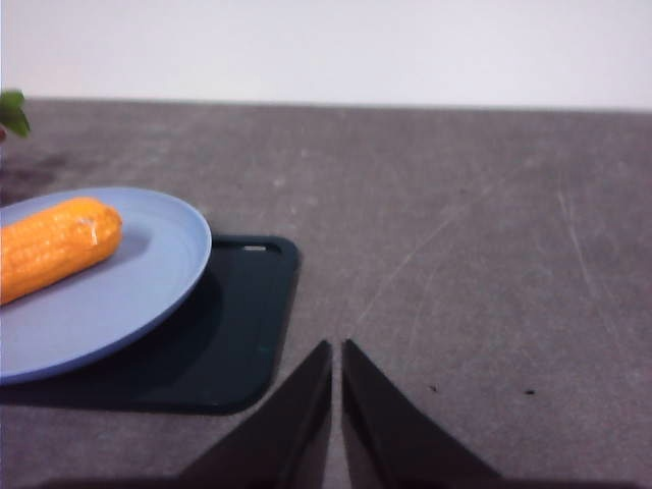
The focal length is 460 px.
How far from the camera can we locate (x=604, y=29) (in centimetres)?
62.0

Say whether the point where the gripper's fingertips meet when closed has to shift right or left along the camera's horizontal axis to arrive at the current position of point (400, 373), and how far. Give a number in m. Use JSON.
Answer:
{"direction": "right", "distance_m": 0.038}

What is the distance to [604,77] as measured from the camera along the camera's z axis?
65.7cm

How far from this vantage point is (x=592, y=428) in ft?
0.777

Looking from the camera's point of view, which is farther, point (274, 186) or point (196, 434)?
point (274, 186)

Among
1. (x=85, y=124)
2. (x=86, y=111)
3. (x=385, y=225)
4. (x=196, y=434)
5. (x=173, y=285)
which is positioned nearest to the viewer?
(x=196, y=434)

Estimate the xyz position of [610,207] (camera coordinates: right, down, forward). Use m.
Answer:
(0.260, -0.034, 0.434)

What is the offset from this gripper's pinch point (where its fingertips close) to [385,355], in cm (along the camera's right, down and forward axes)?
(3.0, 3.8, 15.5)

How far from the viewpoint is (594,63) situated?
64.7 centimetres

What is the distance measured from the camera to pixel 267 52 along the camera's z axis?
2.212 feet

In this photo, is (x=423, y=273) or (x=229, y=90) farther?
(x=229, y=90)

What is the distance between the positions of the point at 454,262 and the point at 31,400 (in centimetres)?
29.0

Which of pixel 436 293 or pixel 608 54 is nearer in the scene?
pixel 436 293

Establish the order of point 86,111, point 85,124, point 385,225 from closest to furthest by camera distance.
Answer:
1. point 385,225
2. point 85,124
3. point 86,111

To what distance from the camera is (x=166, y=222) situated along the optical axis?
1.230 ft

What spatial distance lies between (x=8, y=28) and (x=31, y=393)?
67.1 centimetres

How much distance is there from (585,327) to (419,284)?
0.110 metres

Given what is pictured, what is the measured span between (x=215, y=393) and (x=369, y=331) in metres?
0.101

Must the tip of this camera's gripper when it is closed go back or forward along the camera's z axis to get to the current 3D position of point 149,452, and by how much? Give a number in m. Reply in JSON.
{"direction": "forward", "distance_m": 0.101}

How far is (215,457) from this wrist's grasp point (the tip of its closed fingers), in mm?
57

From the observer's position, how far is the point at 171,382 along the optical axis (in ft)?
0.843

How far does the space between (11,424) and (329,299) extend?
19.2 centimetres

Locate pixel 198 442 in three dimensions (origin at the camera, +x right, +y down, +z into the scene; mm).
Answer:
(-67, 99, 229)

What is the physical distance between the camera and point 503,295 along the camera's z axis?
326 mm

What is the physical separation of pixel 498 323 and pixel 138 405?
8.75 inches

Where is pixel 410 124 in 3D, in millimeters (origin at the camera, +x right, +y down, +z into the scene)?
(104, -162, 631)

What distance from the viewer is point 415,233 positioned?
15.54 inches
